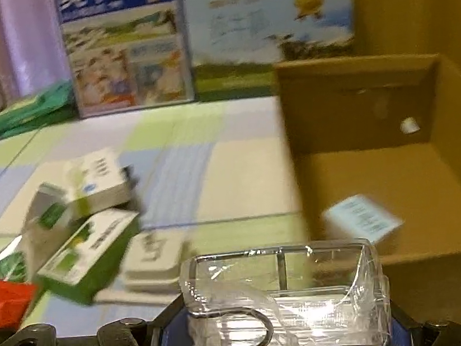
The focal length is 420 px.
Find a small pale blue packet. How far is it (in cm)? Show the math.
Position in the image: (362, 219)
Endpoints: (323, 213), (401, 226)
Size in the image = √((401 - 323)² + (226 - 213)²) = 79 px
Real size ≈ 4.7 cm
Distance from the camera = focal length · real size / size in the image = 420 · 4.7 / 79 = 25.0 cm
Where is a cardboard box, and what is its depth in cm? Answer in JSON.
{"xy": [453, 179], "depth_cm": 48.3}
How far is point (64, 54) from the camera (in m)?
0.63
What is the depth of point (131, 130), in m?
0.65
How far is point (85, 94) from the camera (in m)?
0.68
